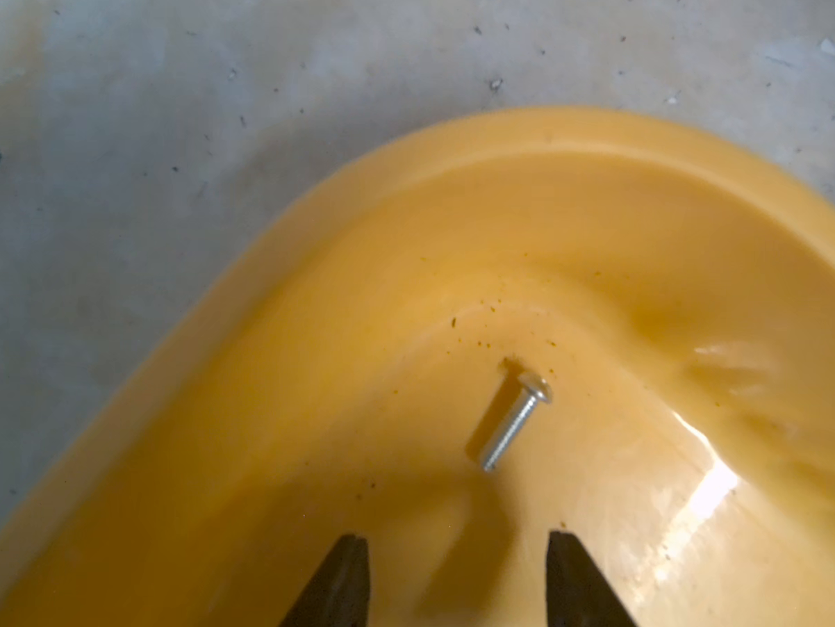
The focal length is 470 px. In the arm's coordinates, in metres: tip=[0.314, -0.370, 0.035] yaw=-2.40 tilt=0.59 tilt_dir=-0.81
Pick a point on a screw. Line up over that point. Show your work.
Screw: at (535, 389)
Going straight down, the gripper lands at: (476, 537)
Gap right in the picture ≈ 0.014 m
Gap up in the picture ≈ 0.031 m
Picture right, in the arm's axes = (cos(yaw), sin(yaw)) = (cos(-2.40), sin(-2.40)) = (-0.737, -0.675)
Picture up, in the arm's axes = (-sin(yaw), cos(yaw)) = (0.675, -0.737)
Move = gap right · picture right + gap up · picture up = 0.014 · (-0.737, -0.675) + 0.031 · (0.675, -0.737) = (0.011, -0.032) m
New position = tip + move = (0.314, -0.370) + (0.011, -0.032) = (0.325, -0.402) m
Distance to move = √(0.011² + (-0.032)²) = 0.034 m
Already lined up (within 0.02 m)? 0.034 ≥ 0.02, so no
